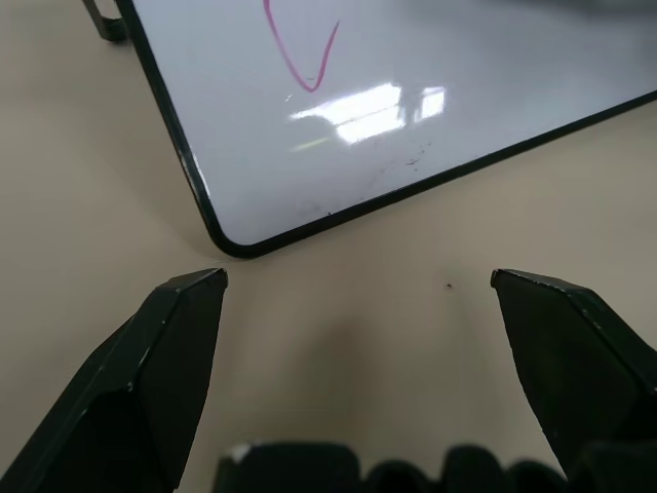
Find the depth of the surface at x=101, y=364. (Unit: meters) 0.061 meters.
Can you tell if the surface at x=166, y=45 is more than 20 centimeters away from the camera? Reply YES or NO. NO.
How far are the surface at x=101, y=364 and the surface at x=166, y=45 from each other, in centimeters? 11.5 centimeters.
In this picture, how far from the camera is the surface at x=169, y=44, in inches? 5.4 inches.
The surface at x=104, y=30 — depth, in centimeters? 17.9 centimeters.
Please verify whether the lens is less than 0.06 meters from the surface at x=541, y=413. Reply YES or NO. NO.
